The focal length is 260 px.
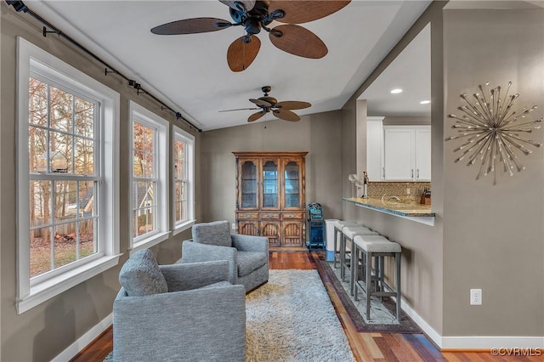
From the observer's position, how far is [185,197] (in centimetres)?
489

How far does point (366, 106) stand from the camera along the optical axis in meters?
4.40

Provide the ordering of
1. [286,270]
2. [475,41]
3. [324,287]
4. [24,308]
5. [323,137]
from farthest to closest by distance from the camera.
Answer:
[323,137]
[286,270]
[324,287]
[475,41]
[24,308]

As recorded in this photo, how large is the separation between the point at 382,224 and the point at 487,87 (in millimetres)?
1774

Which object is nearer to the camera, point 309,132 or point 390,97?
point 390,97

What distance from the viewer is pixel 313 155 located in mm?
5559

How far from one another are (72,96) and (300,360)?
2.74 metres

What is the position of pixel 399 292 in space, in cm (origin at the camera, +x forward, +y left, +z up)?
(246, -119, -104)

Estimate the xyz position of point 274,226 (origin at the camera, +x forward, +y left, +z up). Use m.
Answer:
(5.17, -0.06, -0.89)

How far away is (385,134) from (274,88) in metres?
2.35

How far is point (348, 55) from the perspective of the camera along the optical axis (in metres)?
2.97

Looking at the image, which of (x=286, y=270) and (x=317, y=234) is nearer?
(x=286, y=270)

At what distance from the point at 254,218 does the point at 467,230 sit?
11.9 ft

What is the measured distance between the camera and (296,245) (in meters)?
5.16

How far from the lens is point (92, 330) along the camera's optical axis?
2.20 m

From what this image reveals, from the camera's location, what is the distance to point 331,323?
2420mm

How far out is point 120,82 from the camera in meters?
2.66

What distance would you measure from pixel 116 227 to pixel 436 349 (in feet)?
9.74

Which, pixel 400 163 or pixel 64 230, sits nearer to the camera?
pixel 64 230

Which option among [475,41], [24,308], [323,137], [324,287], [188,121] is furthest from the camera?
[323,137]

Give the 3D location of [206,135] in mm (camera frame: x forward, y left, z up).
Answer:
(5625, 1400, 966)

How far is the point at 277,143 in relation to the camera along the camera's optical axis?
5582mm

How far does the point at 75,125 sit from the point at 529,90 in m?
3.66
